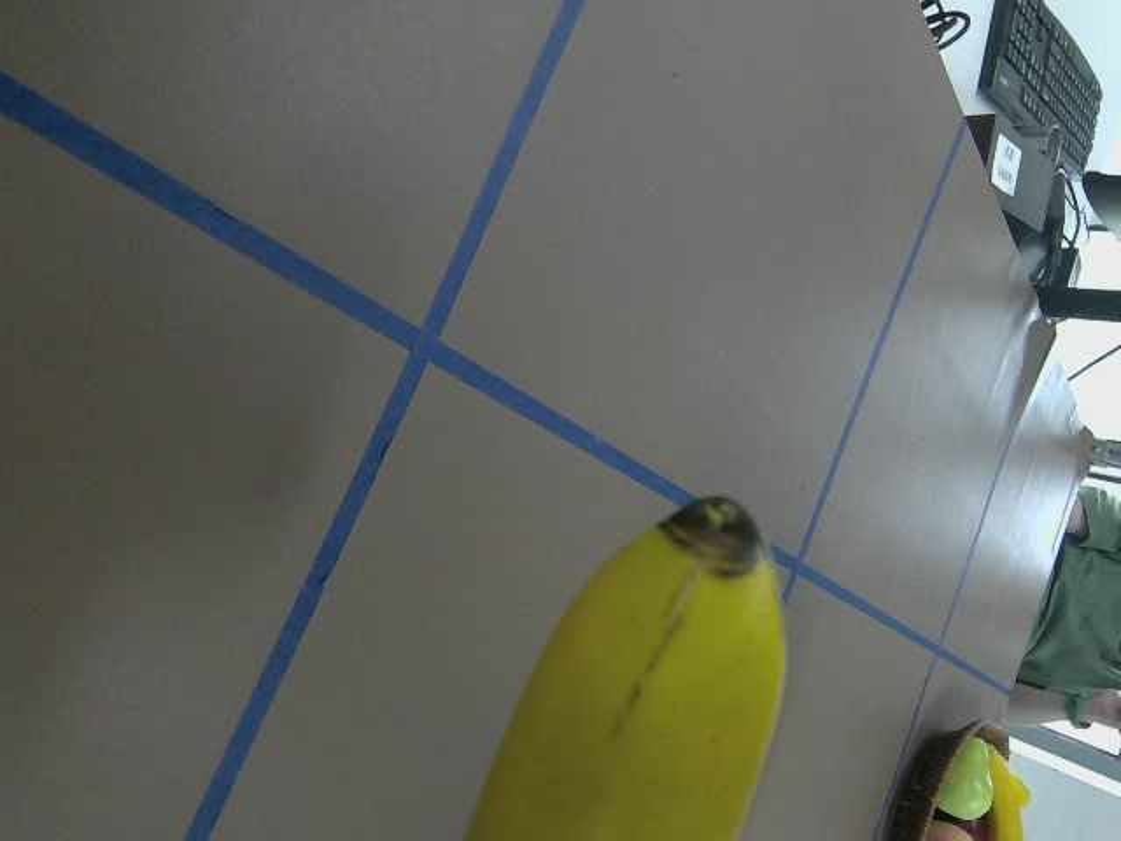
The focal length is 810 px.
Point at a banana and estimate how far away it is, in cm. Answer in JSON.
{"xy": [643, 722], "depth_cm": 12.2}
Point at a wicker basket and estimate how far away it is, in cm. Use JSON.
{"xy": [920, 792], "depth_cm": 89.6}
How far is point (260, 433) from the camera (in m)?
0.294
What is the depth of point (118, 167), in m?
0.245
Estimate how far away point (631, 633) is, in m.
0.125
